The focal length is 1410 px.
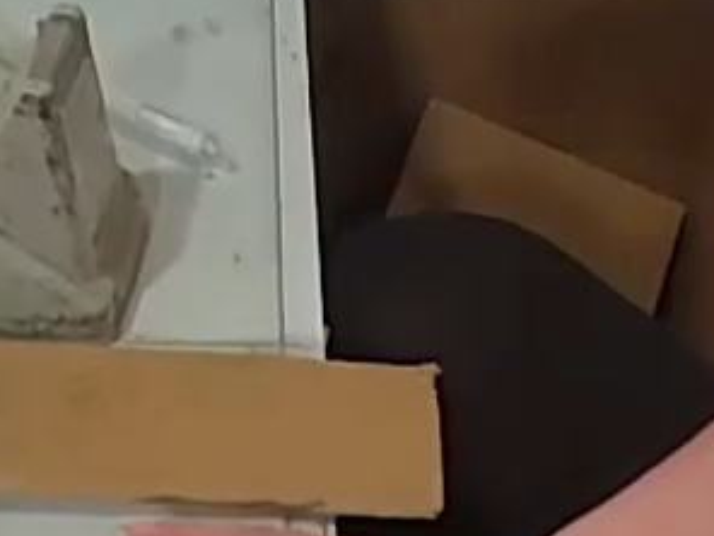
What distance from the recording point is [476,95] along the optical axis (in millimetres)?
1089

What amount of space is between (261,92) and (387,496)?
0.196 meters

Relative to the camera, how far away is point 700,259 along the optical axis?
118.3cm

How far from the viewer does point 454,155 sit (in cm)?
111.0

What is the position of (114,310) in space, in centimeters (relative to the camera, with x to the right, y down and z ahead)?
(-8.1, 1.4, 47.0)

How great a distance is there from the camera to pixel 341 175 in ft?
3.674

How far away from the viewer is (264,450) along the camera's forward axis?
42.8 cm

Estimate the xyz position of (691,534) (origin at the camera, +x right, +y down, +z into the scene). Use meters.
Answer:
(0.087, 0.070, 0.372)

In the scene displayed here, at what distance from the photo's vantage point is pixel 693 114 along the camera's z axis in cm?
110.5

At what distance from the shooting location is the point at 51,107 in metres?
0.411

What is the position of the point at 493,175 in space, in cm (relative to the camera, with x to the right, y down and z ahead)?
(10.8, -7.4, 112.1)

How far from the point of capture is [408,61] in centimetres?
105.4

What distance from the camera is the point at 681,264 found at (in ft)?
3.905
